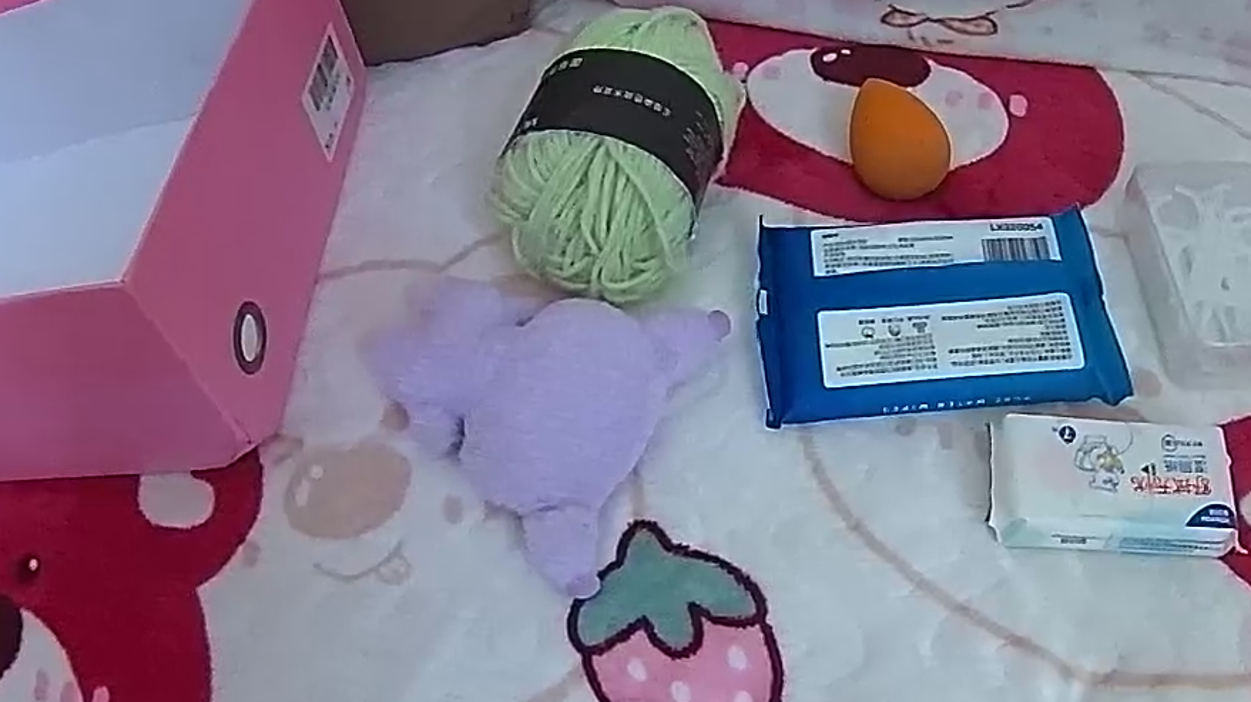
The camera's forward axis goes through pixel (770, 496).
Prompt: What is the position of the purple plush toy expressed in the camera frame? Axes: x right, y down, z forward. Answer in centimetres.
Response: (-7.3, -3.4, 33.0)

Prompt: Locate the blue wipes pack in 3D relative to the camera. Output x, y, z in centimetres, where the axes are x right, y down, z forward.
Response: (4.6, -6.7, 36.5)

